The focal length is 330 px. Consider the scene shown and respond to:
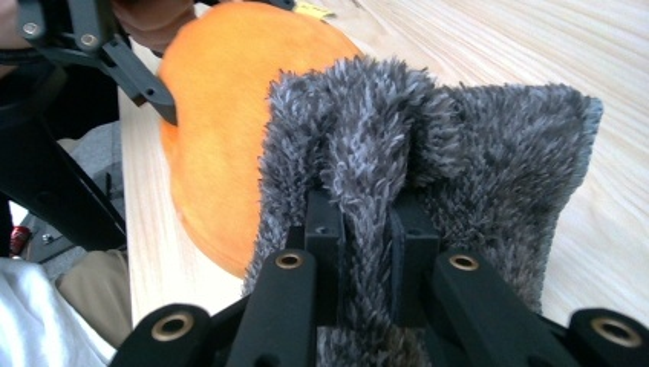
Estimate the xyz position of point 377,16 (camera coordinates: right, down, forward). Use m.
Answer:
(0.051, -0.161, 0.319)

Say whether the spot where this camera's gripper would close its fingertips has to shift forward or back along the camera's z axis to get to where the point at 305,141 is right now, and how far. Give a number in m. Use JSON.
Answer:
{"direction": "back", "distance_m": 0.034}

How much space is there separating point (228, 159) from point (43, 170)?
0.367 metres

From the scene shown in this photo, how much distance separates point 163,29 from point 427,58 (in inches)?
7.45

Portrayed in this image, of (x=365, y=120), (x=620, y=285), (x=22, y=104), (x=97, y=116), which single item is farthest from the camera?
(x=97, y=116)

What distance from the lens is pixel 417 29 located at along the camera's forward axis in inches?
11.39

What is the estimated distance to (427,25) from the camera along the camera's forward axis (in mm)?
289

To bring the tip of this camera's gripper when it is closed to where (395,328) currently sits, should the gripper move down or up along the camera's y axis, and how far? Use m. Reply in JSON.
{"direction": "down", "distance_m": 0.027}

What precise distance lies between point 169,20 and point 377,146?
0.172 metres

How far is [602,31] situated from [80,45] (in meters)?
0.317

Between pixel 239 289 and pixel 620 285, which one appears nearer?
pixel 620 285

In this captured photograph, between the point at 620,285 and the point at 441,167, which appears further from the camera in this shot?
the point at 620,285

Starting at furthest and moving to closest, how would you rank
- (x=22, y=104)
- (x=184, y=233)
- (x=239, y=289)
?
(x=22, y=104) → (x=184, y=233) → (x=239, y=289)

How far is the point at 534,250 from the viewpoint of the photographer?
92 mm

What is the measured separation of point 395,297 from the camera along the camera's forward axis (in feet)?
0.241

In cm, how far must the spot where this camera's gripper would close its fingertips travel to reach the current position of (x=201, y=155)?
6.6

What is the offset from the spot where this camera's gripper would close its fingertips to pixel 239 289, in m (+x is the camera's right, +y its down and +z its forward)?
(-0.056, 0.053, 0.074)

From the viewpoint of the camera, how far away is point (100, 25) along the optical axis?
14.2 centimetres

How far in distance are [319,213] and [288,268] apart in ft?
0.057

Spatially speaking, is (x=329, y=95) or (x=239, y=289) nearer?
(x=329, y=95)

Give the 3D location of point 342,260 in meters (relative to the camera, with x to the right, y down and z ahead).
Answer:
(0.004, 0.017, 0.072)

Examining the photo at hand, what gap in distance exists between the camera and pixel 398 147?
2.99 inches

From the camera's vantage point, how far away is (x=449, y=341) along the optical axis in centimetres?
6.2

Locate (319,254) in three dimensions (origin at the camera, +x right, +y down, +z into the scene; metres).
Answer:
(-0.001, 0.015, 0.070)

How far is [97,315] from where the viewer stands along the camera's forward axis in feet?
0.936

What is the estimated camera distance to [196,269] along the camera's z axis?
0.663 ft

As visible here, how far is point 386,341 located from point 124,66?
144 mm
